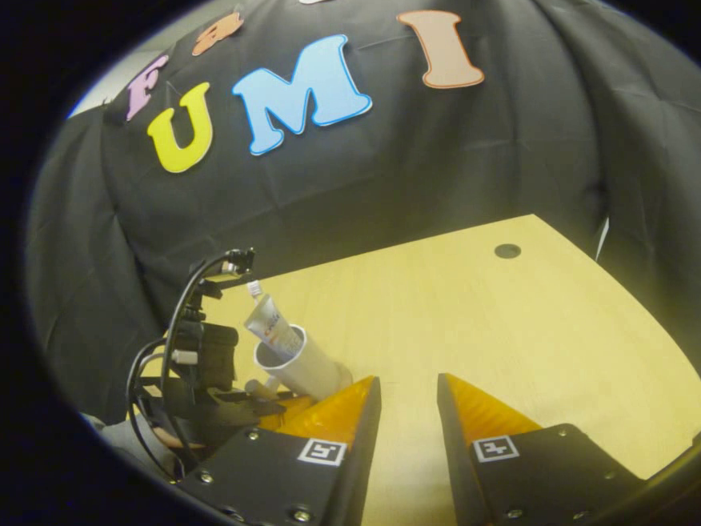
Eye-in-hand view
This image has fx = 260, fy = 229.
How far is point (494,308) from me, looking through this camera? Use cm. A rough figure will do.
approx. 35 centimetres
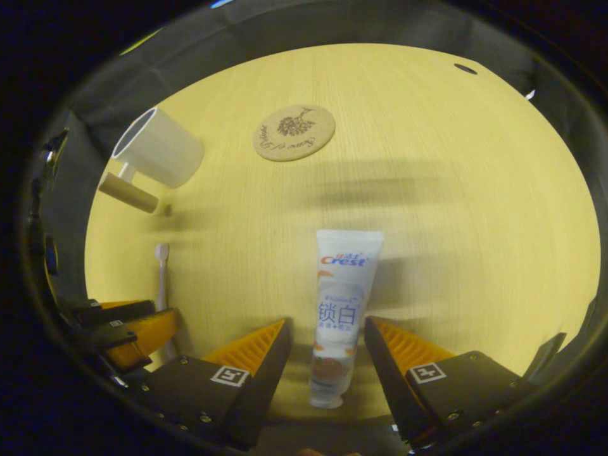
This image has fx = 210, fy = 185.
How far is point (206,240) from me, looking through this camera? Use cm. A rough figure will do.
approx. 22 centimetres
